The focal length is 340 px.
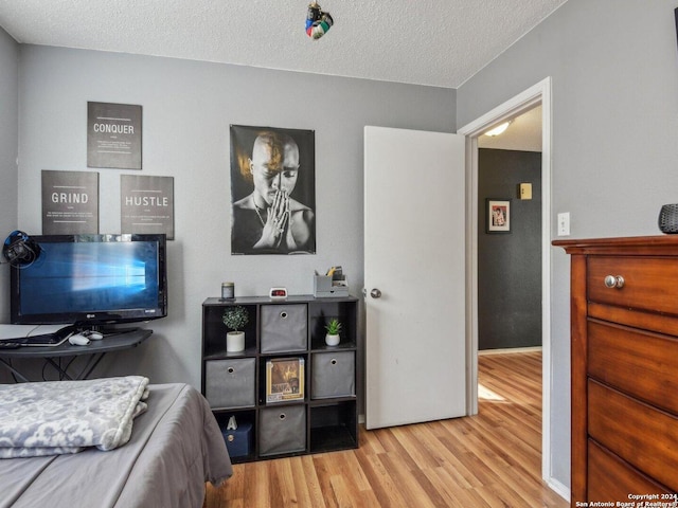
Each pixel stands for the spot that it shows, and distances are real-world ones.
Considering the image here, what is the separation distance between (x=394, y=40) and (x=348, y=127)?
647mm

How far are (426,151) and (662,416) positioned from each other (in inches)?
80.5

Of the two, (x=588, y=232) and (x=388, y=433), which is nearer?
(x=588, y=232)

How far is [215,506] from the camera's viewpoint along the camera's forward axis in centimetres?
168

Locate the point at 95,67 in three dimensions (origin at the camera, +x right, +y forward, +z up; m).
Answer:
(-1.57, 2.23, 1.21)

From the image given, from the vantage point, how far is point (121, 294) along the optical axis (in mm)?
2102

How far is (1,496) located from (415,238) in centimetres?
227

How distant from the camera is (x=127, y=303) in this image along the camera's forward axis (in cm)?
211

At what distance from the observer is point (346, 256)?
2.57m

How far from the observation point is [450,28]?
2002 mm

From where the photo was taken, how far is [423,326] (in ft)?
8.27

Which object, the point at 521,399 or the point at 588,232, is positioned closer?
the point at 588,232

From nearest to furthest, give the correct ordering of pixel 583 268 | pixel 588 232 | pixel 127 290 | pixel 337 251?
pixel 583 268, pixel 588 232, pixel 127 290, pixel 337 251

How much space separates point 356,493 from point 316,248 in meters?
1.50

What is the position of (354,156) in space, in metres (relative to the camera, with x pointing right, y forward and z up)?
(0.12, 2.58, 0.74)

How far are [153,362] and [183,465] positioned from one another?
1.36 m

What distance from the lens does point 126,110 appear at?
2250mm

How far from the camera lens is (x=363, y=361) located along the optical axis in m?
2.58

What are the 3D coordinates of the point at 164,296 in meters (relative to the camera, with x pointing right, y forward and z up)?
(-1.10, 2.16, -0.27)

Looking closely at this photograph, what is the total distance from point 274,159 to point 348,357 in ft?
4.78

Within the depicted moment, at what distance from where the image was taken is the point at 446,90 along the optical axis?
2770 millimetres

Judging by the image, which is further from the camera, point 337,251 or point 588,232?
point 337,251

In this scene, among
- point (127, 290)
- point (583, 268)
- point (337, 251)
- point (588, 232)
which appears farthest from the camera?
point (337, 251)
